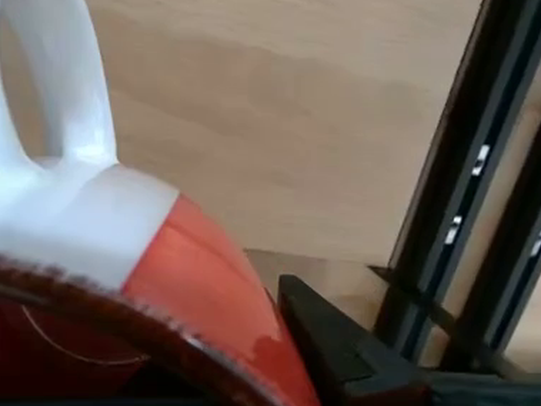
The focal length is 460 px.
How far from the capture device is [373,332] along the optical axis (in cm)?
27.4

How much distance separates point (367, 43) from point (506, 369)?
8.70 inches

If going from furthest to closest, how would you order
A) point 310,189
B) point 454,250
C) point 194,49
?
point 454,250 > point 310,189 > point 194,49

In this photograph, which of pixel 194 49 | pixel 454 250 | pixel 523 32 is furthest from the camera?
pixel 454 250

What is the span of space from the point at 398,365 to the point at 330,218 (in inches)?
4.77

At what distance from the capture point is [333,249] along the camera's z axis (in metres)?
0.194

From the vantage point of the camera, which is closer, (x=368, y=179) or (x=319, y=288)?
(x=368, y=179)

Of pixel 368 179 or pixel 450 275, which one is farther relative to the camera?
pixel 450 275

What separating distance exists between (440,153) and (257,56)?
120mm

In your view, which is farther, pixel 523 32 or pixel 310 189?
pixel 523 32

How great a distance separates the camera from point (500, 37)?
0.727ft

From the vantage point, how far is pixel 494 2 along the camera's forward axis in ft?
0.736

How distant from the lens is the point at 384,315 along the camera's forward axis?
268mm

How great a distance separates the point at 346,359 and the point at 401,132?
0.133m

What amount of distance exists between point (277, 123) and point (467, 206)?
0.121 m

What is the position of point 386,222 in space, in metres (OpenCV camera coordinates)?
(0.047, 0.008, 0.197)

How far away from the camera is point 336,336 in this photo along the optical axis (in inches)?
3.00

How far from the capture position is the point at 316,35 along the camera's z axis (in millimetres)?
163

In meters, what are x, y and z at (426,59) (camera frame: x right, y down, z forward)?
(0.056, -0.052, 0.178)

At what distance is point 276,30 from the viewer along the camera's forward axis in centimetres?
15.8

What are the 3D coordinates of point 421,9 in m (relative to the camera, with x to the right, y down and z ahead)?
(0.052, -0.068, 0.172)

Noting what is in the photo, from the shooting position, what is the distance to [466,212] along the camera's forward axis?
0.241 meters

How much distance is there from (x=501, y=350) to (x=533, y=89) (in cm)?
14.6
